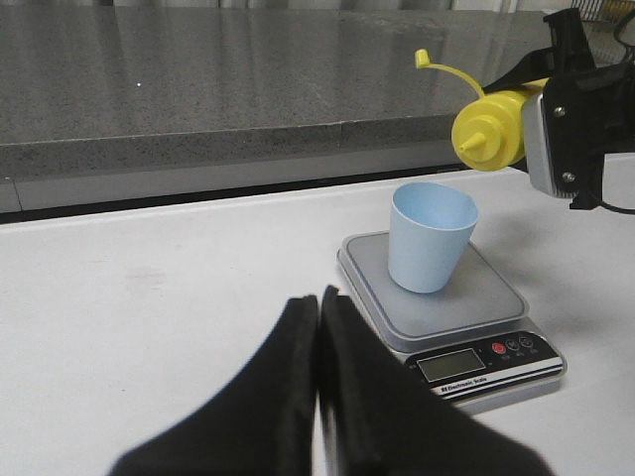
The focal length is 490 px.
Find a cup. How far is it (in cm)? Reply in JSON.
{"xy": [433, 215], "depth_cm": 45.3}
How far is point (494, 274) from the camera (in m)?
0.48
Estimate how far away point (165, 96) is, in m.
0.62
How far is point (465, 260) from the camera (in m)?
0.50
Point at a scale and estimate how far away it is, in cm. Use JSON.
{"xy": [466, 336], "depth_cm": 42.4}
